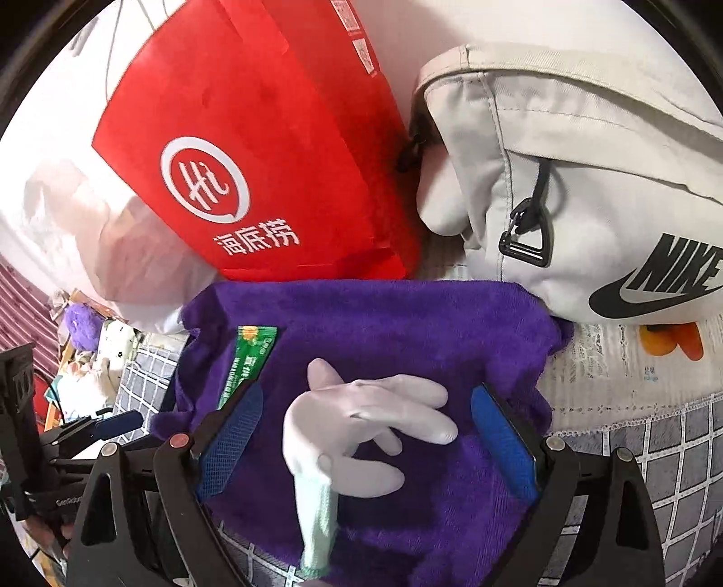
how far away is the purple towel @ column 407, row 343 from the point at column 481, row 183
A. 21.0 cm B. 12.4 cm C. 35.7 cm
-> B. 12.4 cm
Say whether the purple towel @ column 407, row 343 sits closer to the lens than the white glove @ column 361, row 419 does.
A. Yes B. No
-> B. No
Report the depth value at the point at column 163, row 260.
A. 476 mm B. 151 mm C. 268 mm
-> C. 268 mm
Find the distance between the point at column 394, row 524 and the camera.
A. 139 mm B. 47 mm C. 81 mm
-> A. 139 mm
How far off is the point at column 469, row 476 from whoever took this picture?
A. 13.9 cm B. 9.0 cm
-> A. 13.9 cm
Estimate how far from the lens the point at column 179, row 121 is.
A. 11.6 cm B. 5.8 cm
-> A. 11.6 cm
